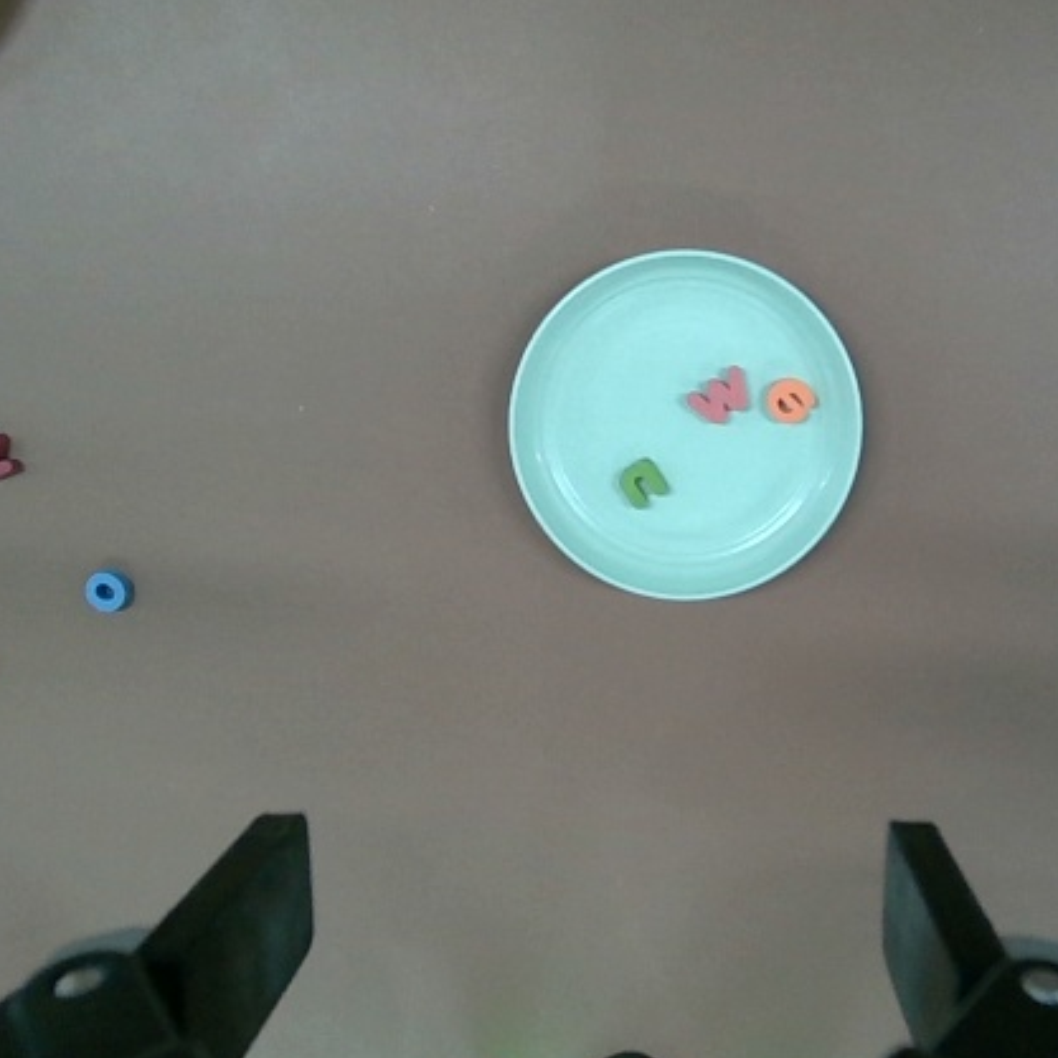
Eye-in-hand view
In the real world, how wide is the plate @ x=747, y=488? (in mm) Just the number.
198
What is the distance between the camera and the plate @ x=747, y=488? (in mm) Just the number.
576
